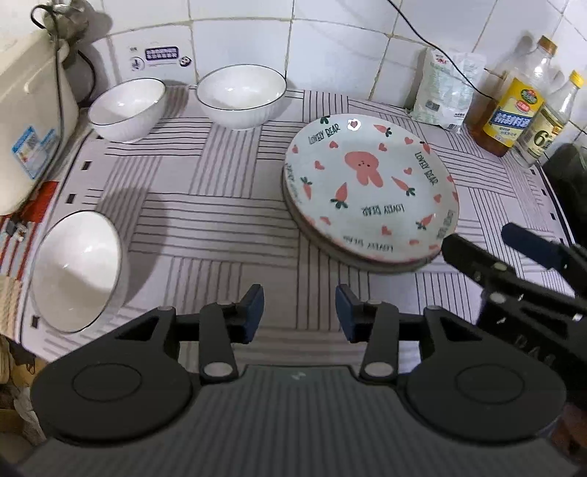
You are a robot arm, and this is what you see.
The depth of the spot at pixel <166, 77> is 38 cm.
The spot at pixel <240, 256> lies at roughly 27 cm from the camera.
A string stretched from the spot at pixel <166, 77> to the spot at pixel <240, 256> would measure 35 cm.
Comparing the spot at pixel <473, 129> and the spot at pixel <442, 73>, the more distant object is the spot at pixel <473, 129>.
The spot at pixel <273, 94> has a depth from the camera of 35 cm.
